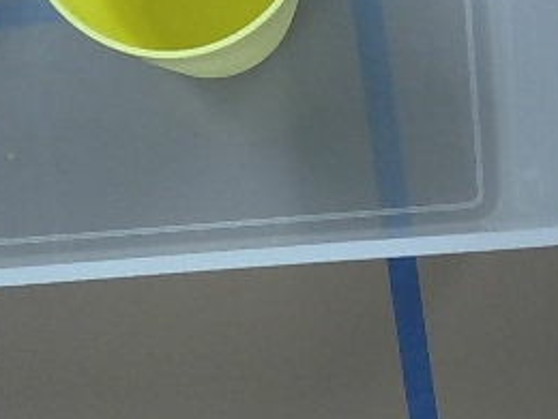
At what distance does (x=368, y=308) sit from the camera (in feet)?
1.12

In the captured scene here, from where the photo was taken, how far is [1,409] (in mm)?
346

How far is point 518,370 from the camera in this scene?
336 mm

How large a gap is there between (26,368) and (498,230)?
180mm

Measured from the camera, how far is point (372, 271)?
341 mm

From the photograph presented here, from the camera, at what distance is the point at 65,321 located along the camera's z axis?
0.35 metres

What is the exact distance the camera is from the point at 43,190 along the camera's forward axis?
350mm

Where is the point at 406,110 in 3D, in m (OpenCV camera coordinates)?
(0.044, -0.033, 0.343)

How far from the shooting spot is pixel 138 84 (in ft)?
1.15

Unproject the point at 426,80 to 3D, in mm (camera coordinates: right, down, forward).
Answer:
(50, -43, 343)

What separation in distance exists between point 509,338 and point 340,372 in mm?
60

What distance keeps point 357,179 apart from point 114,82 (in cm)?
8.8

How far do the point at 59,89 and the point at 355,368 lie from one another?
0.454ft

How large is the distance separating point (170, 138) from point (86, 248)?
1.85 inches

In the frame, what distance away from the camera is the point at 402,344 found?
1.111 ft

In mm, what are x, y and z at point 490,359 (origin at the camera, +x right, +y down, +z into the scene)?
(73, 51, 337)

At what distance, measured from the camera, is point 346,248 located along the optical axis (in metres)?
0.24

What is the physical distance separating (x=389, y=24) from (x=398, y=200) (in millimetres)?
59
